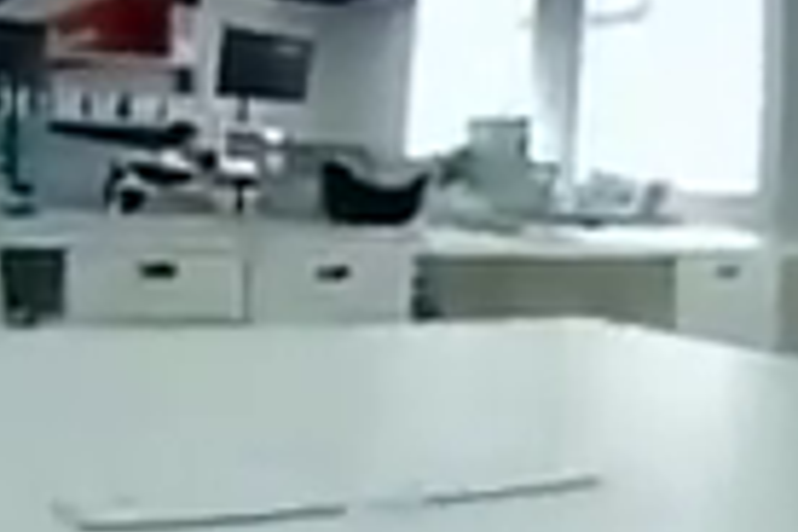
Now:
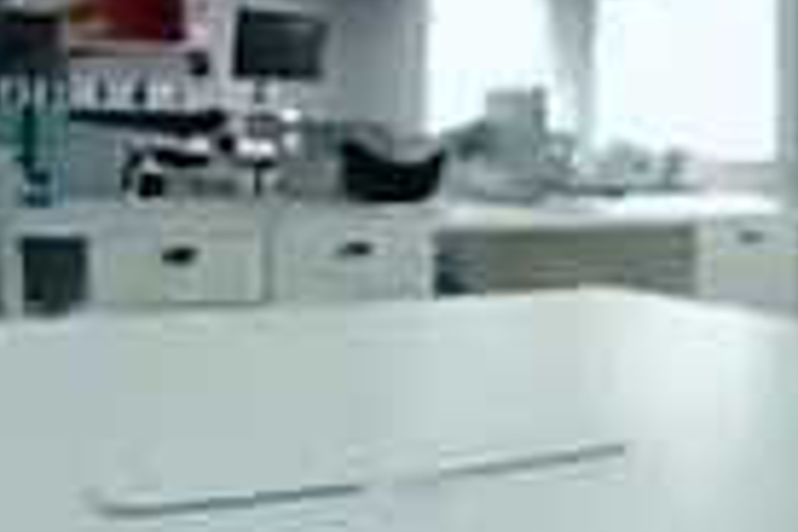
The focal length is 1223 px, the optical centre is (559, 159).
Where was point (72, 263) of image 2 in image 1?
[51, 274]
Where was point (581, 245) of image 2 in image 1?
[559, 275]
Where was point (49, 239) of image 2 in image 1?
[28, 250]
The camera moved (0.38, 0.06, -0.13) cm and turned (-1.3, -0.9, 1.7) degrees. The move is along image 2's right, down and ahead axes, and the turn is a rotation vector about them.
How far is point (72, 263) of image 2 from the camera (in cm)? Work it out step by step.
Match in image 1: (51, 274)
Lens distortion: too large to triangulate
Depth by eye ≈ 241.4 cm
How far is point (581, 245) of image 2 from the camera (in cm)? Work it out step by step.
Match in image 1: (559, 275)
Lens distortion: small
Without the rotation = (559, 275) rotated by (1.3, 0.9, -1.7) degrees = (581, 247)
Shift in y = 247 − 245 = 2 px, too small to triangulate
Depth by eye ≈ 354.1 cm
